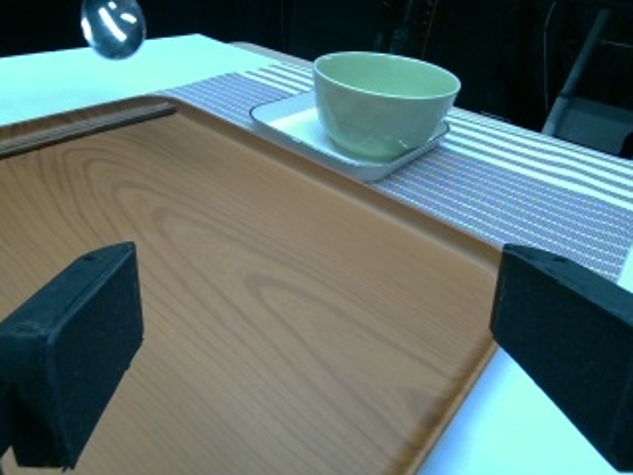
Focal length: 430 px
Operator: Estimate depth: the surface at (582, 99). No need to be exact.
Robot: 151 cm
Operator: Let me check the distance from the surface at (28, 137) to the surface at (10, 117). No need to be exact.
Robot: 7 cm
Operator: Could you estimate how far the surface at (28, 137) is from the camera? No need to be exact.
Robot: 33 cm
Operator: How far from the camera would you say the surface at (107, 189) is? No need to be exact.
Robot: 29 cm
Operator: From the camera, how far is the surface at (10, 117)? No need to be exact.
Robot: 37 cm
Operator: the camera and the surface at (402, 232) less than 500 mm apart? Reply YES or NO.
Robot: YES
